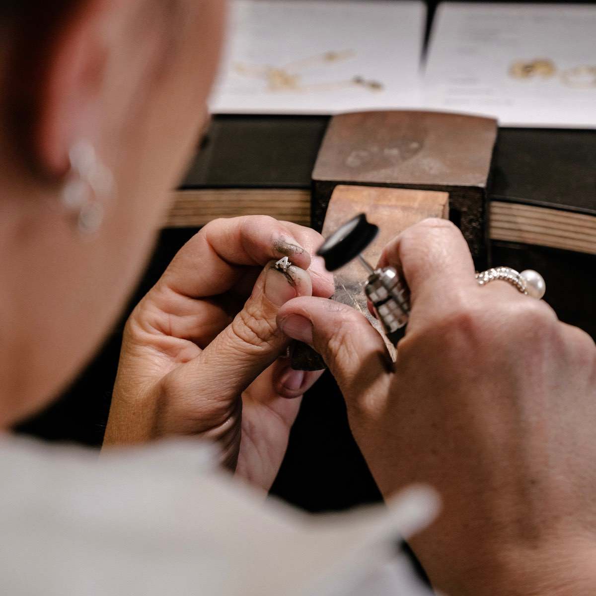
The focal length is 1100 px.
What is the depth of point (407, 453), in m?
0.381
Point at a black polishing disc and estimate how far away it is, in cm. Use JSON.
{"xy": [347, 242], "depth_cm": 38.2}
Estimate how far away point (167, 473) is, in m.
0.277
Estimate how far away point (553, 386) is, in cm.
37.2
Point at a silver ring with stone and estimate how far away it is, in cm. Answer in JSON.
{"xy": [516, 280], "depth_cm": 40.1}
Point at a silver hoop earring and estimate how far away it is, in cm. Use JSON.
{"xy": [87, 187], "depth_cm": 27.3}
